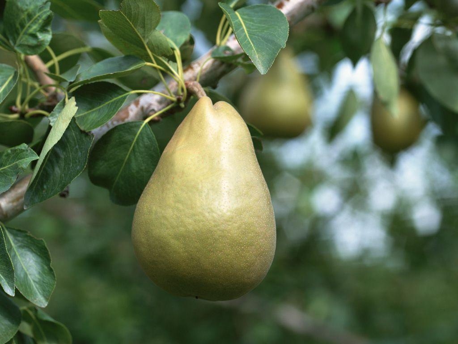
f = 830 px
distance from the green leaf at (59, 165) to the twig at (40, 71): 10.6cm
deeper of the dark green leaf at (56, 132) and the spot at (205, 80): the spot at (205, 80)
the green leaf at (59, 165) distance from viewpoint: 43.0cm
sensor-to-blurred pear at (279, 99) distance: 80.1cm
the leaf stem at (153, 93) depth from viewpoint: 45.6cm
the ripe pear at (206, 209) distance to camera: 40.1cm
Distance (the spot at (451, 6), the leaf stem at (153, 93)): 29.0cm
